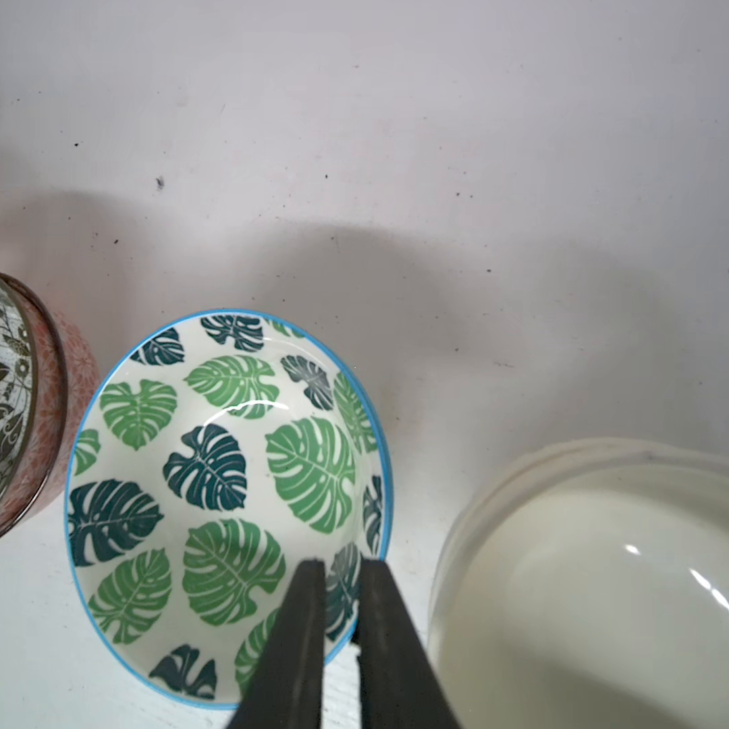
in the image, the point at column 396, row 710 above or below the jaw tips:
below
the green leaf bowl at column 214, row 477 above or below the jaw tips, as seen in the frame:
above
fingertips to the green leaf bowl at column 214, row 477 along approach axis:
9.2 cm
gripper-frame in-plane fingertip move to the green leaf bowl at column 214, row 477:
left by 5.5 cm and down by 6.1 cm
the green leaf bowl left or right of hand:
left
